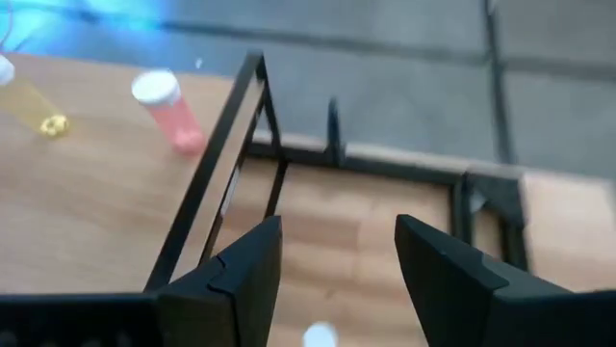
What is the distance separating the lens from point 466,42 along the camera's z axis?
1.64 m

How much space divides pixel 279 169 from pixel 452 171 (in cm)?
21.4

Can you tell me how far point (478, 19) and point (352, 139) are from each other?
1.11 m

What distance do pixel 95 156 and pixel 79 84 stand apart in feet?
0.29

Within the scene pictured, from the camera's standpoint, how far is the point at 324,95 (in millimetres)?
1466

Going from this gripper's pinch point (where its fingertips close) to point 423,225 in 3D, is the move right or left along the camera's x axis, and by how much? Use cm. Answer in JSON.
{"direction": "right", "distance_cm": 2.2}

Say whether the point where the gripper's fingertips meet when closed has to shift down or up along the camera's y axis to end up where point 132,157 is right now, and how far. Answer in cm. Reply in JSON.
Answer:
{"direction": "up", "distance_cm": 3.1}

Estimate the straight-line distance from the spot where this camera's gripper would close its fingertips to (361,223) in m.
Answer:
0.26

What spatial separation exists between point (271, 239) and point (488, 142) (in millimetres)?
1452

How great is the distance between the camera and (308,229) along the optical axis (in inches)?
14.23

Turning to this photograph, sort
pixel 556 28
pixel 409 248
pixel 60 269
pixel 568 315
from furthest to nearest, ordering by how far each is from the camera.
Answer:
pixel 556 28 > pixel 60 269 > pixel 409 248 > pixel 568 315

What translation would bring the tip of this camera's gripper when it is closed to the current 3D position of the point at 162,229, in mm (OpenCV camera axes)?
(-113, 19, 100)

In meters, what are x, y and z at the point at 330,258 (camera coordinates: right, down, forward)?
(0.018, 0.094, 0.344)

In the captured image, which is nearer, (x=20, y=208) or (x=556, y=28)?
(x=20, y=208)

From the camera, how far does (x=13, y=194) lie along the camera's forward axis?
0.22 meters

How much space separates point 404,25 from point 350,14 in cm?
31.0

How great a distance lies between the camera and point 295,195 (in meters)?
0.38

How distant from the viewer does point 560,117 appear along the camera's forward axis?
1398 mm

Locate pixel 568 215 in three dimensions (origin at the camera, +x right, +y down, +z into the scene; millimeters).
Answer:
(301, 49, 366)

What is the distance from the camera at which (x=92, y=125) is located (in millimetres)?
252

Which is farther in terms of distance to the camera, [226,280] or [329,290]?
[329,290]

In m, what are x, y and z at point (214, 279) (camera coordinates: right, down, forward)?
(-0.020, 0.021, 0.063)

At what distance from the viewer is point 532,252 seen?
1.109ft

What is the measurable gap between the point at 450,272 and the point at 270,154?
0.35 m

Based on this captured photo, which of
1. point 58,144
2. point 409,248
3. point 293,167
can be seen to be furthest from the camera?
point 293,167

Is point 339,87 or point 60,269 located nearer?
point 60,269

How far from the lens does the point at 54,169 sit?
0.761 ft
